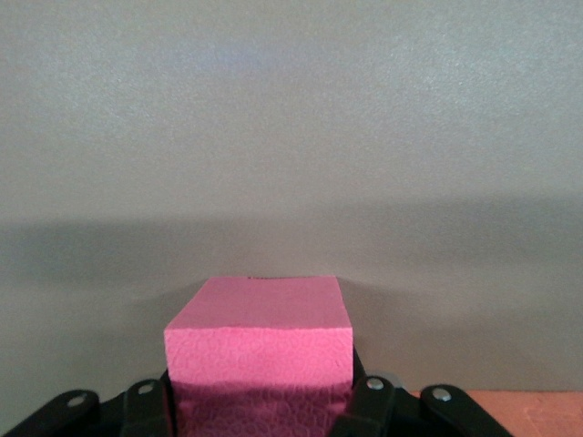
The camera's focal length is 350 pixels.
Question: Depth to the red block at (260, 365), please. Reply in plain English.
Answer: The distance from the camera to the red block at (260, 365) is 11.5 centimetres.

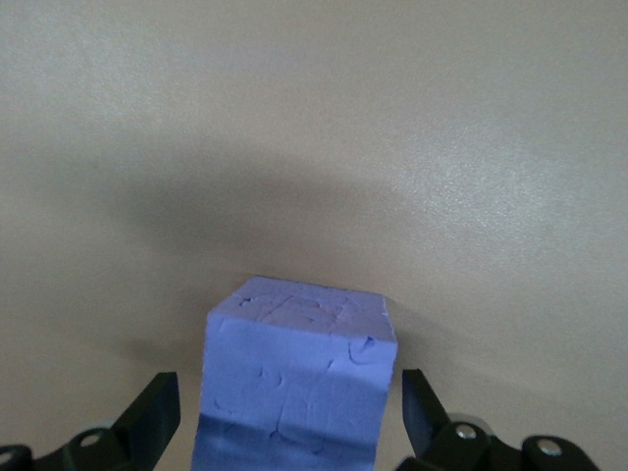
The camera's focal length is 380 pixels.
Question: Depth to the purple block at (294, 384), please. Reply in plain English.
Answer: The distance from the camera to the purple block at (294, 384) is 12.5 centimetres.

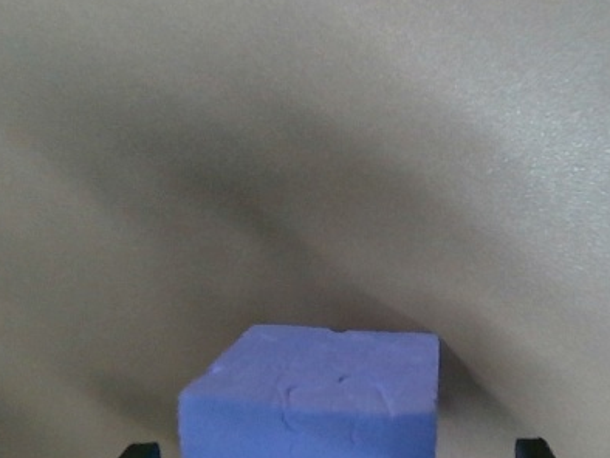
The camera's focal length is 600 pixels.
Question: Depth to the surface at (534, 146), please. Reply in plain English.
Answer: The distance from the camera to the surface at (534, 146) is 16.7 centimetres.

